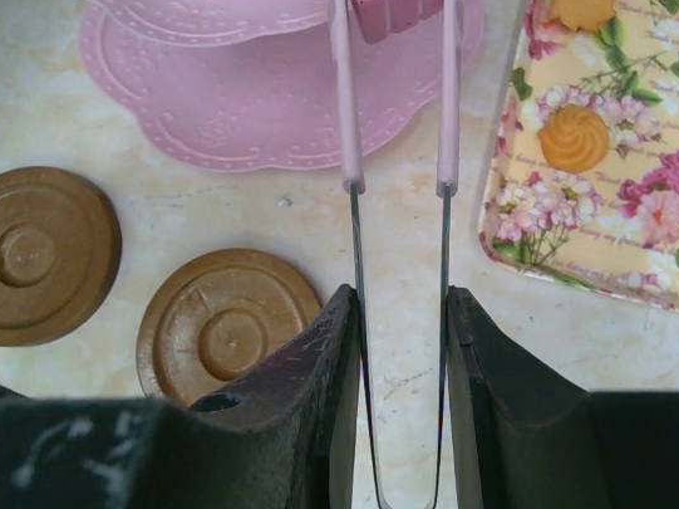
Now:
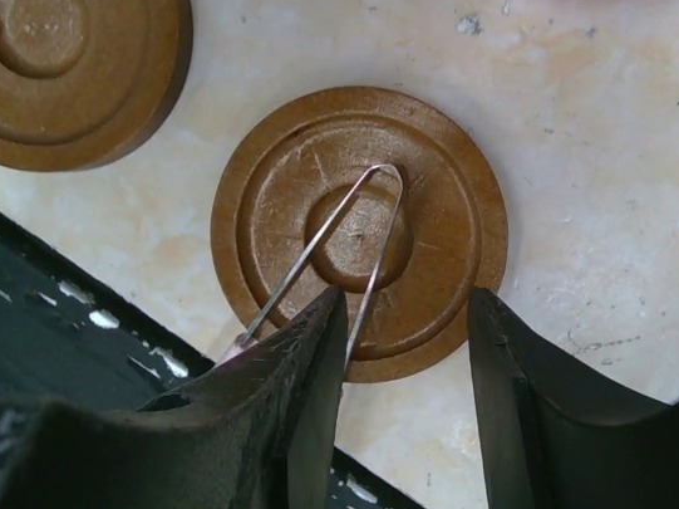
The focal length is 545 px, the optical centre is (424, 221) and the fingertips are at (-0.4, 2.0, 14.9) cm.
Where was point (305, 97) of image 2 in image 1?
[190, 262]
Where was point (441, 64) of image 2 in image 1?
[272, 227]
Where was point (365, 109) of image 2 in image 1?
[226, 263]
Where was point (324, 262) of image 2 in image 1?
[213, 364]
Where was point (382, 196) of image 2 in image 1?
[242, 313]
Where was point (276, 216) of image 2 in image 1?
[179, 339]
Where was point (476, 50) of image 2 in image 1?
[291, 214]
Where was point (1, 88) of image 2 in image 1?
[1, 297]
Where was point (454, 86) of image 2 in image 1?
[281, 237]
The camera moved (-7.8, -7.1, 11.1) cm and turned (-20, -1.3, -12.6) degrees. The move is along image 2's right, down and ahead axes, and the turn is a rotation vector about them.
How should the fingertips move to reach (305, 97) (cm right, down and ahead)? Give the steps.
Same point in image 1: (190, 262)
Lens distortion: small
With the camera's turn undone = (190, 262) rotated by (20, 1.3, 12.6) degrees = (211, 16)
Parallax in x = 211 - 305 = -94 px
Pixels from centre = 211 - 424 = -213 px
Depth = (focal length * move right - pixels from centre * move ahead) / parallax = (545 * (-7.8) - (-213) * 11.1) / (-94) = (-4251 - (-2364.3)) / (-94) = -1886.7 / (-94) = 20.1 cm
Right of the camera = (x - centre x) * depth / focal length = (305 - 424) * 20.1 / 545 = -4.4 cm
Down from the camera = (y - centre y) * depth / focal length = (97 - 221) * 20.1 / 545 = -4.6 cm
Offset = (right, down, depth) - fingertips = (-4.4, -4.6, 20.1) - (-0.4, 2.0, 14.9) = (-4.0, -6.6, 5.2) cm
Between the fingers? no
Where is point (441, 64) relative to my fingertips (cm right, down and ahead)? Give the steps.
Same point in image 1: (272, 227)
Lens distortion: small
With the camera's turn undone = (272, 227) rotated by (20, 1.3, 12.6) degrees = (299, -4)
Parallax in x = 299 - 441 = -142 px
Pixels from centre = 299 - 424 = -125 px
Depth = (focal length * move right - pixels from centre * move ahead) / parallax = (545 * (-7.8) - (-125) * 11.1) / (-142) = (-4251 - (-1387.5)) / (-142) = -2863.5 / (-142) = 20.2 cm
Right of the camera = (x - centre x) * depth / focal length = (441 - 424) * 20.2 / 545 = 0.6 cm
Down from the camera = (y - centre y) * depth / focal length = (64 - 221) * 20.2 / 545 = -5.8 cm
Offset = (right, down, depth) - fingertips = (0.6, -5.8, 20.2) - (-0.4, 2.0, 14.9) = (1.0, -7.8, 5.3) cm
Between the fingers? no
